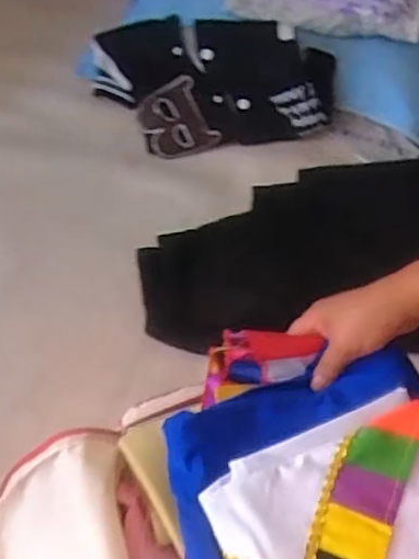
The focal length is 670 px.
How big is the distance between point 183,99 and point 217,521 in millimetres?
725

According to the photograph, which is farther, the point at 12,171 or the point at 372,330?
the point at 12,171

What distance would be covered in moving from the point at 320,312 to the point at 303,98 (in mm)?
515

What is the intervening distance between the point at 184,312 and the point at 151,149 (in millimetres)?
293

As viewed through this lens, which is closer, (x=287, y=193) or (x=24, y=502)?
(x=24, y=502)

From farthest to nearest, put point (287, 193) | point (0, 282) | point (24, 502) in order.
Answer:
point (287, 193), point (0, 282), point (24, 502)

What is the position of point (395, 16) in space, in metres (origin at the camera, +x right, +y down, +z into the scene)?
(0.277, -0.391, 0.976)

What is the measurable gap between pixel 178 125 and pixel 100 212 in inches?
7.44

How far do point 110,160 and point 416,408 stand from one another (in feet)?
2.160

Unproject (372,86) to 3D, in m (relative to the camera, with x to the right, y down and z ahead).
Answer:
(0.253, -0.300, 1.019)

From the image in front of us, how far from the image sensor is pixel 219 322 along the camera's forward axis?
2.919 feet

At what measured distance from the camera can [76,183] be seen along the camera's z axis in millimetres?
981

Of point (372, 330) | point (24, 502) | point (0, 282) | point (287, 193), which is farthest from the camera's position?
point (287, 193)

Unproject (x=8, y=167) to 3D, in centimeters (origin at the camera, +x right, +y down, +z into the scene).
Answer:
(-28.7, -16.1, 98.5)

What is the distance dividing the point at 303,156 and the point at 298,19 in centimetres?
20.7

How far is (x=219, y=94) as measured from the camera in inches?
40.24

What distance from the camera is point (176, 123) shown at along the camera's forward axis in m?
1.039

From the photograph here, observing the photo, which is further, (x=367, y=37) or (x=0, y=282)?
(x=367, y=37)

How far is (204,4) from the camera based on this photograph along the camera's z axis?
1222mm

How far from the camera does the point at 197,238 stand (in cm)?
93.5

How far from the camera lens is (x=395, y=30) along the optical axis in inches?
38.81

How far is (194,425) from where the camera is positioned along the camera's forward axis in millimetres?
526

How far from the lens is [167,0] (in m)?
1.239
